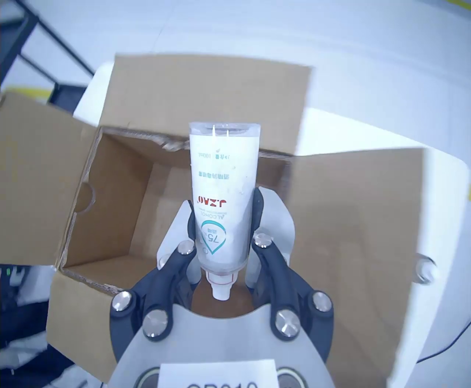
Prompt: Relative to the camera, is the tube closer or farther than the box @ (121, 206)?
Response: closer

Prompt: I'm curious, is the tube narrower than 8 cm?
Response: yes

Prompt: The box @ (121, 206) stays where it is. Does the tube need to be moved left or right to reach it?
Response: left

